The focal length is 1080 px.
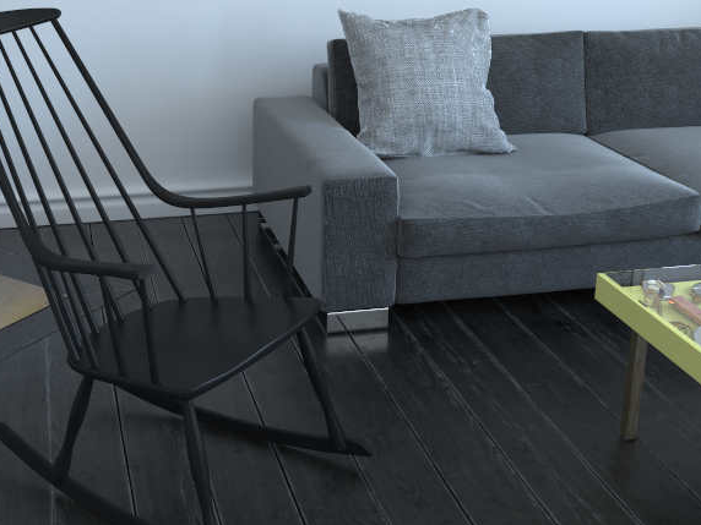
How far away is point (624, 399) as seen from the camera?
2677 mm

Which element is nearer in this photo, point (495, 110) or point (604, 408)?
point (604, 408)

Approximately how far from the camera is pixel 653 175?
3.44m

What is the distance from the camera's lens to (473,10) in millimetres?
3680

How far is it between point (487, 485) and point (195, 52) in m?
2.09

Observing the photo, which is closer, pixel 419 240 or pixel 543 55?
pixel 419 240

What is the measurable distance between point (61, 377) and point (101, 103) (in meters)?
0.82

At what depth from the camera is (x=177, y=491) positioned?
2.41m

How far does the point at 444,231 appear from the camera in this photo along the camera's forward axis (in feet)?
10.2

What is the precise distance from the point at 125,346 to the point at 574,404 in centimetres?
120

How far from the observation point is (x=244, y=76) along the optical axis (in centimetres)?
399

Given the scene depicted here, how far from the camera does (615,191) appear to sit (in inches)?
131

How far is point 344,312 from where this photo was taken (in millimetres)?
3167

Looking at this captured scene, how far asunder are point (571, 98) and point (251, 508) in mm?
2171

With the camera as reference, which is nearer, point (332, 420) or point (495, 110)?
point (332, 420)

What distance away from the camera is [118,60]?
383 cm

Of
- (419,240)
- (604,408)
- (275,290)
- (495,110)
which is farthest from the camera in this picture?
(495,110)

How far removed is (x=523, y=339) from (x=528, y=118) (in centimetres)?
101

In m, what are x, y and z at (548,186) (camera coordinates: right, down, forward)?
(0.60, -0.23, 3.33)

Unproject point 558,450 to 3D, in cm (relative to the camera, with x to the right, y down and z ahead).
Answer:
(49, 44, 264)

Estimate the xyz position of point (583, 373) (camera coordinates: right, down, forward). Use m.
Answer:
(0.63, 0.30, 3.00)

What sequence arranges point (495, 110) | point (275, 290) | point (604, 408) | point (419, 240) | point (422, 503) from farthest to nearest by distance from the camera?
point (495, 110)
point (275, 290)
point (419, 240)
point (604, 408)
point (422, 503)

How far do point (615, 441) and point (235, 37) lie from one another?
80.9 inches
